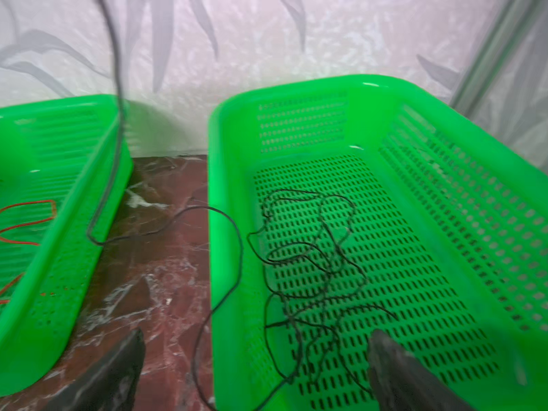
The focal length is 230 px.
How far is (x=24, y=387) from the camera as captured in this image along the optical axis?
0.18 metres

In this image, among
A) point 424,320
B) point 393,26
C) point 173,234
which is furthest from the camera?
point 393,26

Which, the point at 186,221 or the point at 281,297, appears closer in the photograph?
the point at 281,297

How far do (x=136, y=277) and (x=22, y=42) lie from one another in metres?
0.37

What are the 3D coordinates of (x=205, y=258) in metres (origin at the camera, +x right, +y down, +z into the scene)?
(-0.082, 0.059, 0.266)

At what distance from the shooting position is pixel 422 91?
30.0 centimetres

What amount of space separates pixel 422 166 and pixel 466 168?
5.0 centimetres

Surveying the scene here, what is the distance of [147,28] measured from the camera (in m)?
0.30

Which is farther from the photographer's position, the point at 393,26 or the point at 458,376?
the point at 393,26

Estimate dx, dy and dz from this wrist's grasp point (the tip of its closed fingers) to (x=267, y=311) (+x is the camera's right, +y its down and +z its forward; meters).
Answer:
(0.003, 0.044, 0.129)

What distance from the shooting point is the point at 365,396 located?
18.4cm

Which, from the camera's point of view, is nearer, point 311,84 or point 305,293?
point 305,293

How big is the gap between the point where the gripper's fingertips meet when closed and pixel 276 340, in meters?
0.13

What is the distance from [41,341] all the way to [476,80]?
56.3 cm

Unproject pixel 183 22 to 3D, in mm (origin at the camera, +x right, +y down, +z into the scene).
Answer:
(-124, -231, 303)

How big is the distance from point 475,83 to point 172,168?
0.46 m

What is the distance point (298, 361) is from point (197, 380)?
89 millimetres

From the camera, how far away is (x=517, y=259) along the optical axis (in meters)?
0.21

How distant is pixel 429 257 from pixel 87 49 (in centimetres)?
51.6

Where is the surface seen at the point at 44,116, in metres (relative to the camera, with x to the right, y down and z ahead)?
(-0.355, -0.129, 0.326)

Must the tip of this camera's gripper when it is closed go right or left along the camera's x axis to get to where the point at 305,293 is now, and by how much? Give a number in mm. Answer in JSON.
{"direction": "right", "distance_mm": 40}

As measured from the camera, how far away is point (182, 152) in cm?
39.6

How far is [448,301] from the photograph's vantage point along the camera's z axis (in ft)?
0.77

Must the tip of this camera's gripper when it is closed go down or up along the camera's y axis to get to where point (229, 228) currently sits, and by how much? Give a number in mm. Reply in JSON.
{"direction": "up", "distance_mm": 34}

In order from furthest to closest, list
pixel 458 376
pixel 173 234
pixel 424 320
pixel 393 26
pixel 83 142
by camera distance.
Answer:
1. pixel 83 142
2. pixel 393 26
3. pixel 173 234
4. pixel 424 320
5. pixel 458 376

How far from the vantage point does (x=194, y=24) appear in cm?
30.6

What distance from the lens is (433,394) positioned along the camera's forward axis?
65 mm
